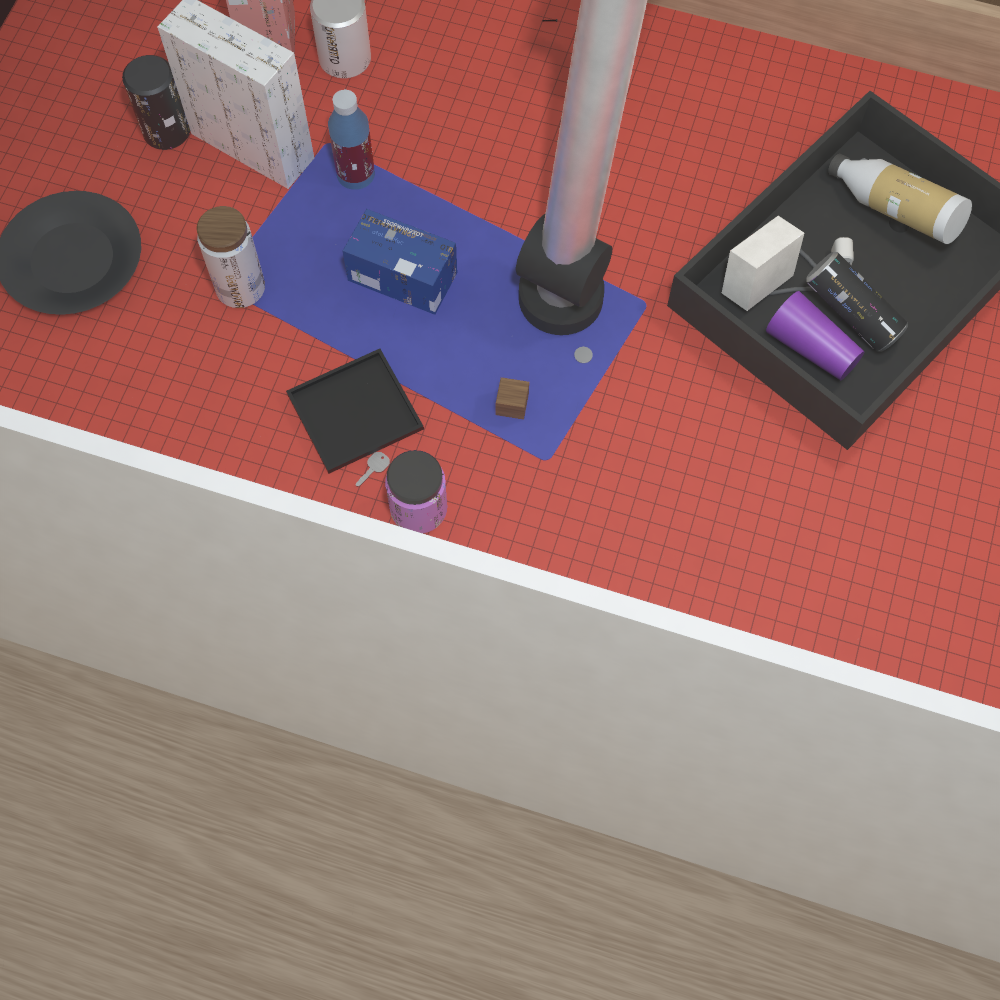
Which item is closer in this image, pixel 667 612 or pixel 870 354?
pixel 667 612

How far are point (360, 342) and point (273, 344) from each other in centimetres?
11.2

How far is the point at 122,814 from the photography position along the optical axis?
2229 mm

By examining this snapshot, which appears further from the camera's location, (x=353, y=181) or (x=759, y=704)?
(x=353, y=181)

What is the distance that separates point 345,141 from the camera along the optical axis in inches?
70.66

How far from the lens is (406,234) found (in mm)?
1778

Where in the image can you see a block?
(512, 398)

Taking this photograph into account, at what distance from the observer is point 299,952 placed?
7.053 ft

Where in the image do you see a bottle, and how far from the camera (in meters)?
(351,142), 1.797 meters

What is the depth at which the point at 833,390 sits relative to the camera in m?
1.776

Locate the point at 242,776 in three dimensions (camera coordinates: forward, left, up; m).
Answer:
(2.254, 0.416, -0.447)

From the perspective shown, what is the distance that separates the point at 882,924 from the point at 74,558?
1346 millimetres

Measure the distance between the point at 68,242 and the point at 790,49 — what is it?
1041mm

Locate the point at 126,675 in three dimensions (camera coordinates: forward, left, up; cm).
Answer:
(228.7, 61.2, -28.8)

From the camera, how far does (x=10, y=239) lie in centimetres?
184.2

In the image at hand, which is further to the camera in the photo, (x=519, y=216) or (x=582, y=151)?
(x=519, y=216)

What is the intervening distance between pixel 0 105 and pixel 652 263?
3.064ft

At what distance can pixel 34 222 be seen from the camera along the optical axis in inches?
73.10

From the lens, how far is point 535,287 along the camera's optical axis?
1793 millimetres
